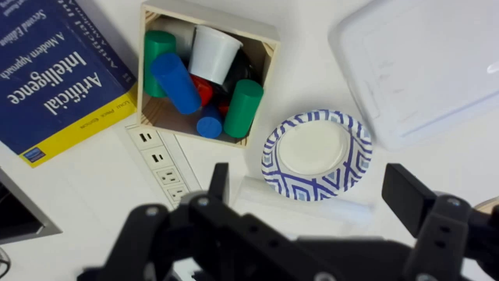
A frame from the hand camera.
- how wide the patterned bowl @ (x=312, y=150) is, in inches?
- I'd put it at 5.7 in.
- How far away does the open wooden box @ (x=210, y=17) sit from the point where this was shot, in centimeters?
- The depth is 28.0 cm.
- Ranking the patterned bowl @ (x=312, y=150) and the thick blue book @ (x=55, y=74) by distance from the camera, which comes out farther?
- The patterned bowl lies farther out.
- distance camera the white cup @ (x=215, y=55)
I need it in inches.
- Maybe 10.6 in.
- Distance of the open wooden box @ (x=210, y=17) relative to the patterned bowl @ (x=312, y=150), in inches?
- Straight line: 9.1 in.
